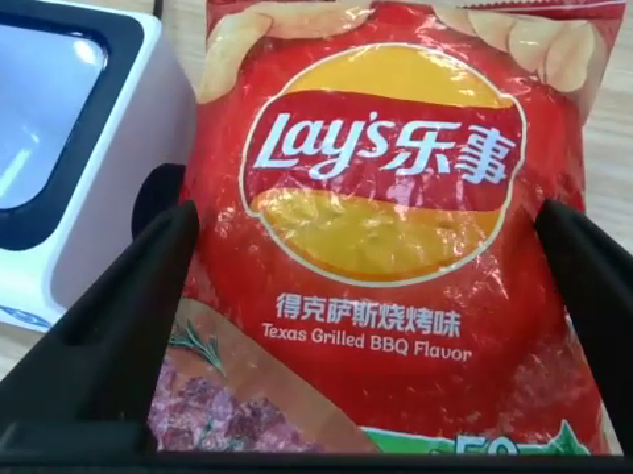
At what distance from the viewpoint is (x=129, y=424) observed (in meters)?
0.064

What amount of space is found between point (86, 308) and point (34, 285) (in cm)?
5.5

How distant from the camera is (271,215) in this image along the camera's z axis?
11.2cm

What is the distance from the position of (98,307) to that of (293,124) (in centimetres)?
6.7

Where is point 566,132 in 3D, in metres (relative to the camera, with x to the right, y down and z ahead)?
(0.070, -0.030, 0.119)

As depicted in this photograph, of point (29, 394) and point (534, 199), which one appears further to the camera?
point (534, 199)

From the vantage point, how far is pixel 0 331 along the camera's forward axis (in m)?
0.183

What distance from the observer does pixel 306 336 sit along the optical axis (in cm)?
10.6

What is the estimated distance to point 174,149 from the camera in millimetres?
174

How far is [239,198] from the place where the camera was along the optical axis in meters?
0.117

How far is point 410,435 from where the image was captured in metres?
0.099

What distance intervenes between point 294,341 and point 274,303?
11mm

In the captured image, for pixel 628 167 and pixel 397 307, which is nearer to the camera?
pixel 397 307

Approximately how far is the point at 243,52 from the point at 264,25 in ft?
0.036

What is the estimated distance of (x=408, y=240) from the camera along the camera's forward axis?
4.25 inches

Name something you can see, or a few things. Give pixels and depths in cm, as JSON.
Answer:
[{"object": "chips", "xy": [379, 237], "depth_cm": 10.8}, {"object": "scanner", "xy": [9, 119], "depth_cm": 14.7}]

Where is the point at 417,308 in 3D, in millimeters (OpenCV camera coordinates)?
(24, 17, 103)

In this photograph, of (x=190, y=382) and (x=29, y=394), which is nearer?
(x=29, y=394)
